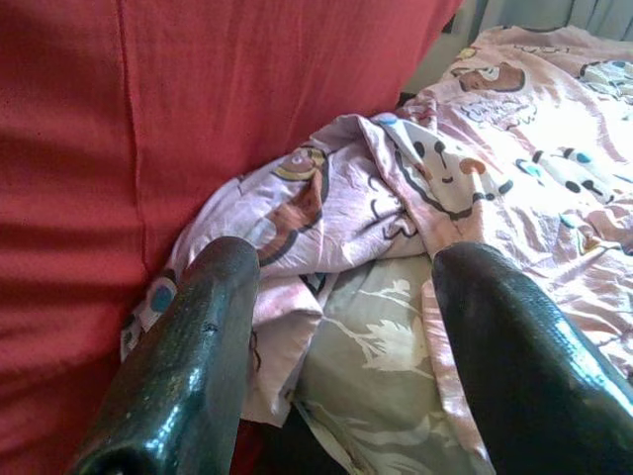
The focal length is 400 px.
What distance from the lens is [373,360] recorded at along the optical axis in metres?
0.416

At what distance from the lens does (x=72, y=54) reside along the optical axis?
225 mm

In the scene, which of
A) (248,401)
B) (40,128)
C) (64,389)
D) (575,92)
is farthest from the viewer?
(575,92)

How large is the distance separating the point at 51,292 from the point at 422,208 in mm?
394

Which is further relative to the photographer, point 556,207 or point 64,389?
point 556,207

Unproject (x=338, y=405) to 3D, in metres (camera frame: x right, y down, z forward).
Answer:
(0.028, 0.188, 0.441)

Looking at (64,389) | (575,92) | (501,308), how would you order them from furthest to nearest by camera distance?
(575,92), (64,389), (501,308)

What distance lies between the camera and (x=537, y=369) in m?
0.061

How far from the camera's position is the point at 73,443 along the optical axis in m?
0.426

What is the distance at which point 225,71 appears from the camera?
13.52 inches

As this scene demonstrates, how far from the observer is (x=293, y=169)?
50.5cm

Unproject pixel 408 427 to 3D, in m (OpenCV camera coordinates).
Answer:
(0.096, 0.193, 0.398)

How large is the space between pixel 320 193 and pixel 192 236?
0.504 feet

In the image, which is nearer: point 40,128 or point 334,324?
point 40,128

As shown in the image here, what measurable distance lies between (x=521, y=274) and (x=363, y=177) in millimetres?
433

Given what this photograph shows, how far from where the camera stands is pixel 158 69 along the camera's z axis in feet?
0.922

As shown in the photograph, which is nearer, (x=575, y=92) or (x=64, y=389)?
(x=64, y=389)

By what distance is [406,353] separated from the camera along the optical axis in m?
0.411

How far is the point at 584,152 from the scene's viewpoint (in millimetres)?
697

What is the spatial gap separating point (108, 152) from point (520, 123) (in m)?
0.749

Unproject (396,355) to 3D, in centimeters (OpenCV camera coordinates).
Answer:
(8.5, 12.4, 41.2)

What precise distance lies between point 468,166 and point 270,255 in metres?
0.265

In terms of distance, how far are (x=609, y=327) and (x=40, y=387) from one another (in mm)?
559
